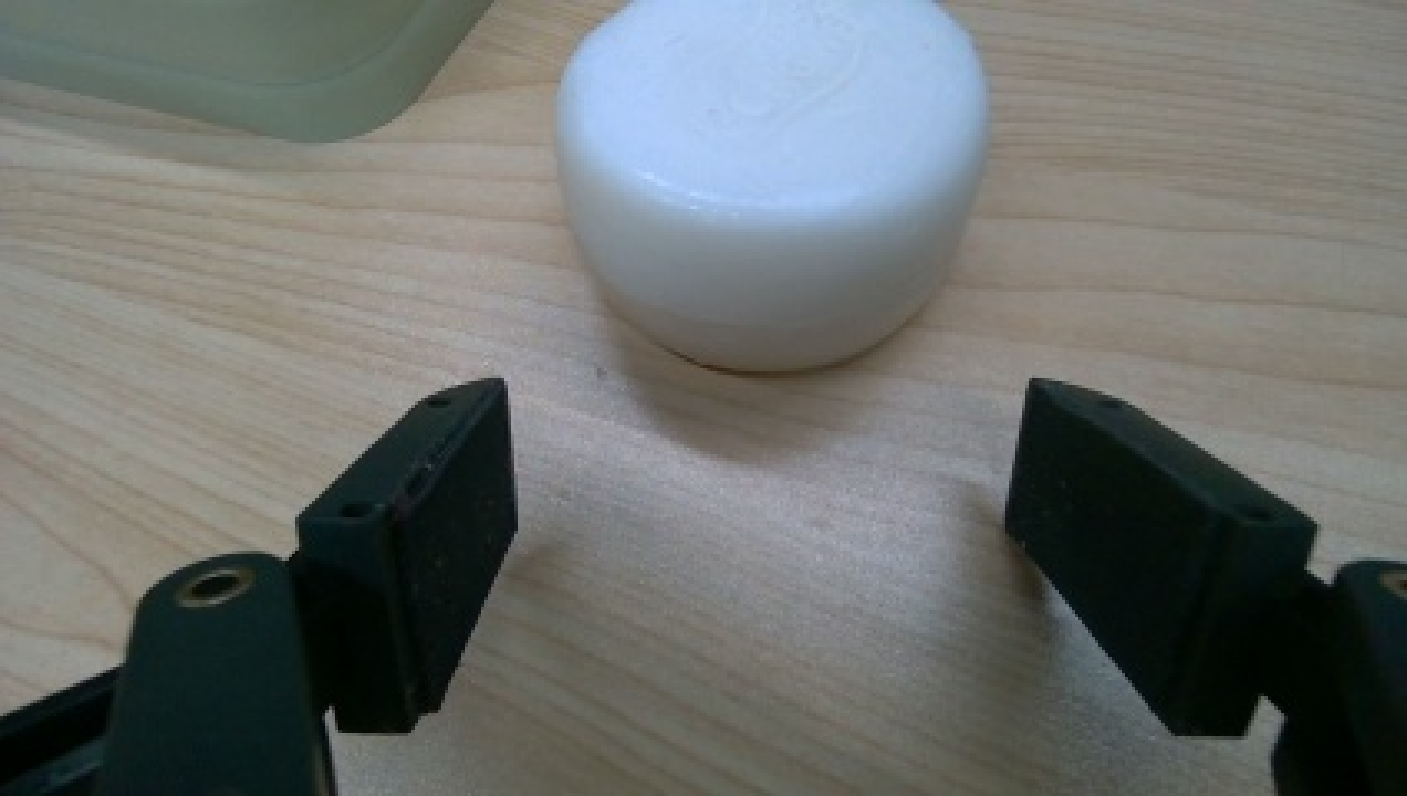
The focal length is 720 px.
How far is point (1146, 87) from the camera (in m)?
0.151
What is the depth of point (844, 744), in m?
0.093
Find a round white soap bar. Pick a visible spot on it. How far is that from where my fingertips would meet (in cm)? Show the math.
Where the fingertips would meet: at (758, 453), depth ≈ 11.2 cm
Round white soap bar: at (771, 170), depth ≈ 9.4 cm
Forward = object depth - fingertip depth = 9.4 - 11.2 = -1.8 cm
Right of the fingertips ≈ 0.0 cm
Down from the fingertips ≈ -3.8 cm
Distance = √(forward² + right² + down²) = √((-1.8)² + 0.0² + (-3.8)²) = 4.2 cm
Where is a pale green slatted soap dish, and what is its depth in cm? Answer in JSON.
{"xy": [233, 54], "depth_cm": 13.7}
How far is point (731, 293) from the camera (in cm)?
9.8
